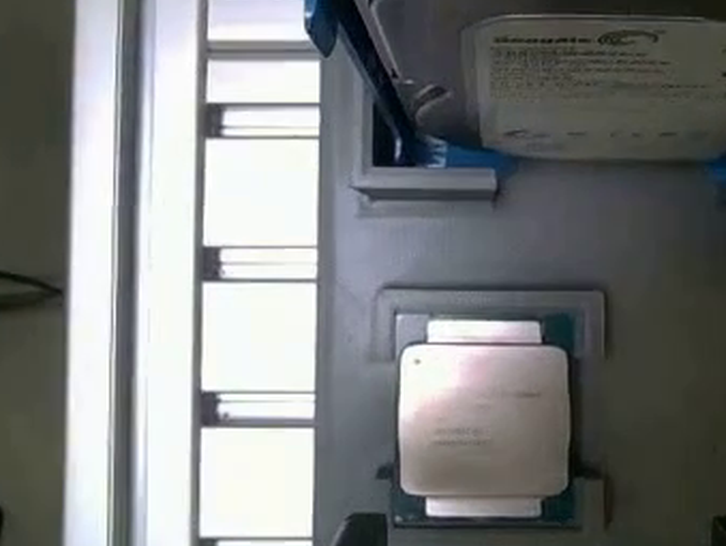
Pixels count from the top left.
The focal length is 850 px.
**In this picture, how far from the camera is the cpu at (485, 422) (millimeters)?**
206

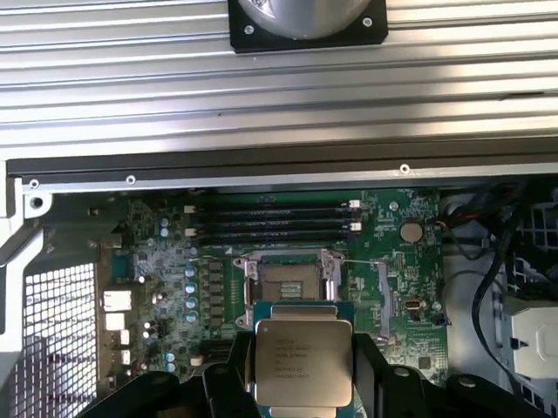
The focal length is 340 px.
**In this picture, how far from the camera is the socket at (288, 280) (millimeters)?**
315

